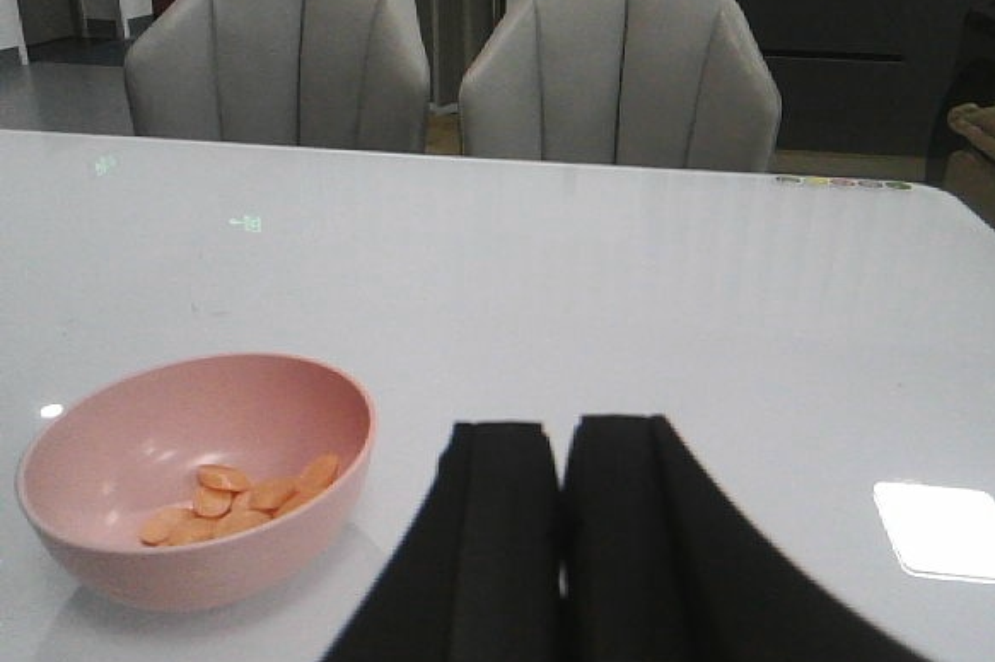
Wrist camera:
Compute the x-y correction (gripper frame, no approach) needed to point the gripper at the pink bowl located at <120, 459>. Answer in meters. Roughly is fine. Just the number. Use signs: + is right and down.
[-0.18, 0.13]
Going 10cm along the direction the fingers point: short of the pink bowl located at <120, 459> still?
Yes
